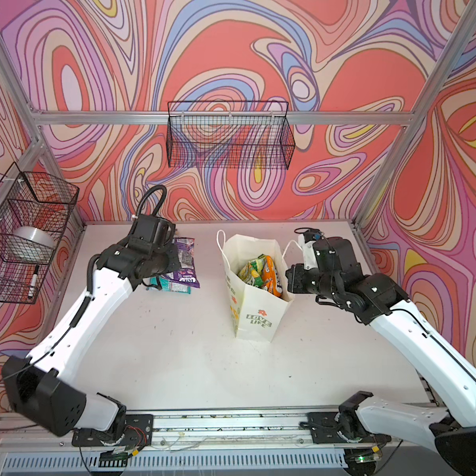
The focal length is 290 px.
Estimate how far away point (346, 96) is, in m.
0.911
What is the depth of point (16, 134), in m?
0.869
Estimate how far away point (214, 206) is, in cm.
122.6
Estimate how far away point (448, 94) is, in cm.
81.8
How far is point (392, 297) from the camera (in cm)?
48.9
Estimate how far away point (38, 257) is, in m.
0.751
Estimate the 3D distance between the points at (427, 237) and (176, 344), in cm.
84.4
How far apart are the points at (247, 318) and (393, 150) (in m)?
0.784
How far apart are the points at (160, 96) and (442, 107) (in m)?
0.833
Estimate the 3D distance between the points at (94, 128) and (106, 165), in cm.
13.9
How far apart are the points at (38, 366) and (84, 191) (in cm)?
88.0
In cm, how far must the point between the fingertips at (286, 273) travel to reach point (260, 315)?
14.2
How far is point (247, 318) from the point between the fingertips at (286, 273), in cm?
17.8
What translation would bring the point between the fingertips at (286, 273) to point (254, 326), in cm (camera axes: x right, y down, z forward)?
-7.0, 16.0, 8.4
